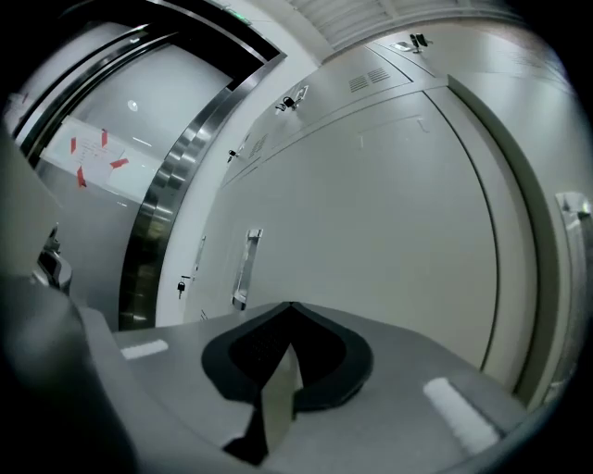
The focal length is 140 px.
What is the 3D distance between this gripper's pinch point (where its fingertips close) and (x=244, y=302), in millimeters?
87

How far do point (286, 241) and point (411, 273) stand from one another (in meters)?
0.111

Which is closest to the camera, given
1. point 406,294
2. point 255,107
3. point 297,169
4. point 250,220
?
point 406,294

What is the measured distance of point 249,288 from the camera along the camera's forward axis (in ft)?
0.533

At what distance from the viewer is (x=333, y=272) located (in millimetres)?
100

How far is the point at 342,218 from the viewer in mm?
109

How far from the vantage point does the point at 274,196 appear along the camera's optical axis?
0.614 ft

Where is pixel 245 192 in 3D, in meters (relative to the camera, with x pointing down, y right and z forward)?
(-0.087, -0.107, 0.271)

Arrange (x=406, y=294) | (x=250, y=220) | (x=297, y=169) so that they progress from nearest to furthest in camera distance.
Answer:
(x=406, y=294) < (x=297, y=169) < (x=250, y=220)

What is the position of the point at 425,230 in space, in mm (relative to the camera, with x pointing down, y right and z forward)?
(-3, 77, 67)

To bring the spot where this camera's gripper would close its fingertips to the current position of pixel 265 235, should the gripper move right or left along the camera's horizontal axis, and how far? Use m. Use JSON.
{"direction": "left", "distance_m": 0.033}

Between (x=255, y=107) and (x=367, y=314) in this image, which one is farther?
(x=255, y=107)

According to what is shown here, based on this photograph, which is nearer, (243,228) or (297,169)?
(297,169)

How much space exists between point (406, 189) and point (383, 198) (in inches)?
0.70

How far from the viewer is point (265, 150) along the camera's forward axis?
0.277m

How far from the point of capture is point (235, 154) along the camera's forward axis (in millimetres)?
492

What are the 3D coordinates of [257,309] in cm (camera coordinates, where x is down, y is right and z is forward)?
(8.5, -4.5, 14.3)

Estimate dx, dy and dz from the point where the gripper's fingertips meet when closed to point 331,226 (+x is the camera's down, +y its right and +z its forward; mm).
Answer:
(-60, 35, 7)

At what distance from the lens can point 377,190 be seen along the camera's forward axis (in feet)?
0.312

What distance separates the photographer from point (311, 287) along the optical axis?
10.8cm

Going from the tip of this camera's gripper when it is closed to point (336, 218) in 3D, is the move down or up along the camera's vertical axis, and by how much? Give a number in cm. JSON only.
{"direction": "up", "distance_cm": 6.6}

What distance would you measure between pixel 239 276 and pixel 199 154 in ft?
1.732

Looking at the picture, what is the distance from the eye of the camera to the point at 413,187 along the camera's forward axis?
77 millimetres

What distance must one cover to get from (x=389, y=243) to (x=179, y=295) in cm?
58.4

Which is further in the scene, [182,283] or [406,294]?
[182,283]

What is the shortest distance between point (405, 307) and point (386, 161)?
0.350ft
